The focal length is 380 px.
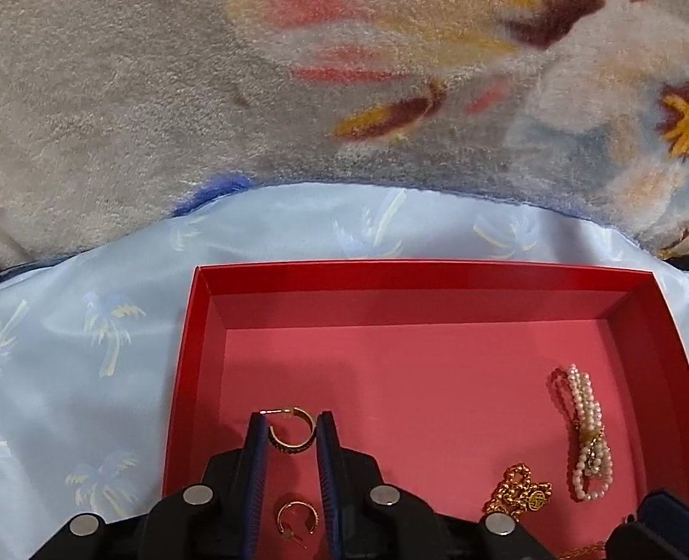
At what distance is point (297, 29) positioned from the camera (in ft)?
0.432

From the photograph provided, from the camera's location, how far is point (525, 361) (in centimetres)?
17.9

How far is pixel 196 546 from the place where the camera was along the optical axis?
0.191 ft

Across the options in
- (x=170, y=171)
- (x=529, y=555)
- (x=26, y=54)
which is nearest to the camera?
(x=529, y=555)

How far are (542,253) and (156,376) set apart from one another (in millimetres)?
222

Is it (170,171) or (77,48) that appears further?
(170,171)

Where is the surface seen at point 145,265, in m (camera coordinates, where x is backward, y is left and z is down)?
(-0.194, 0.112, -0.010)

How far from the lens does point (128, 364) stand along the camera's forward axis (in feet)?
0.558

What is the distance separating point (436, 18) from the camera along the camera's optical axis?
0.127 metres

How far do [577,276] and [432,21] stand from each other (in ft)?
0.439

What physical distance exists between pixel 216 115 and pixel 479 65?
4.97 inches

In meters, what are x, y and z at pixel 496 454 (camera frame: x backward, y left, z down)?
(-0.151, -0.073, 0.077)

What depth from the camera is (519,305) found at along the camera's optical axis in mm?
182

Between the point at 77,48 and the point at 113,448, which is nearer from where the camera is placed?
the point at 77,48

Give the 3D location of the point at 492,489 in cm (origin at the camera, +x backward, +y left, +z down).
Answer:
(-14.1, -7.0, 9.0)

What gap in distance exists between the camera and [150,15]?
0.113m

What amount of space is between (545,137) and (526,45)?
0.061 m

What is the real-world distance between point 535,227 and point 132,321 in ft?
0.768

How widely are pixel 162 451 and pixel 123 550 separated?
103 millimetres

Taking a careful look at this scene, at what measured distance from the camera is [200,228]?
0.639ft

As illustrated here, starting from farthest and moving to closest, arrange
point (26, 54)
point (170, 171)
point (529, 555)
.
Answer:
point (170, 171)
point (26, 54)
point (529, 555)

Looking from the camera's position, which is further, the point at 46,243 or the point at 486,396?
the point at 46,243

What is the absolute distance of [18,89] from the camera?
117mm
